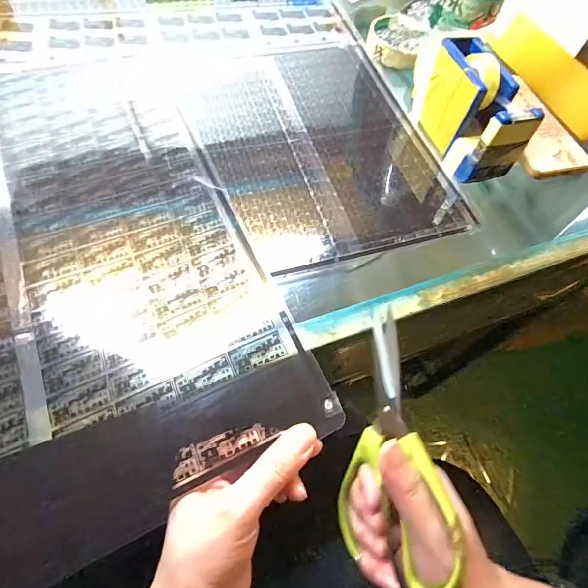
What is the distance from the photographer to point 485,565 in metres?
0.23

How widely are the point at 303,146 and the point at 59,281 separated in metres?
0.25

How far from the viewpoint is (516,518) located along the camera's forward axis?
95.7 centimetres

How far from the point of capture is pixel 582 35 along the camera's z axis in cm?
42.2

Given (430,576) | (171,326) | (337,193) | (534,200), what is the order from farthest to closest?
(534,200) → (337,193) → (171,326) → (430,576)

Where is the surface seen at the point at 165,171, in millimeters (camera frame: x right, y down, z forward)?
(-115, -112, 351)

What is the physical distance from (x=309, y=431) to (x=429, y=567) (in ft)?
0.32

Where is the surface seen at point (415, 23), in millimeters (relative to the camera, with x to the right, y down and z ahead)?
(162, -358, 491)

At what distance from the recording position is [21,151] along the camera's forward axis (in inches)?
13.66

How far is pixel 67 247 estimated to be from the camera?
30.8 centimetres

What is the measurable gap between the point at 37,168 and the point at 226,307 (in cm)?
21.5

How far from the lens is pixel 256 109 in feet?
1.33

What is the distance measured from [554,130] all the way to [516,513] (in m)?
0.94

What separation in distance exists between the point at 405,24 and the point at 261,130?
28.5cm

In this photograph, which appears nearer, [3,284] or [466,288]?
[3,284]

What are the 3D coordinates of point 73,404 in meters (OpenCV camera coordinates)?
(-0.138, 0.069, 0.255)

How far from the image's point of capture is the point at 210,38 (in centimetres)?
46.1

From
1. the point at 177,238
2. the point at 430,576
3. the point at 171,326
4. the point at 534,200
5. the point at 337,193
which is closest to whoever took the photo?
the point at 430,576

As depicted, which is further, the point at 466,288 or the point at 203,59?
the point at 203,59

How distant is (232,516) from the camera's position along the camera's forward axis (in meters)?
0.21

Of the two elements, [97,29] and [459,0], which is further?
[97,29]

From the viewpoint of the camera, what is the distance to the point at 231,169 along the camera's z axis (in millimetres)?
358

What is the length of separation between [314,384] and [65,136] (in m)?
0.32
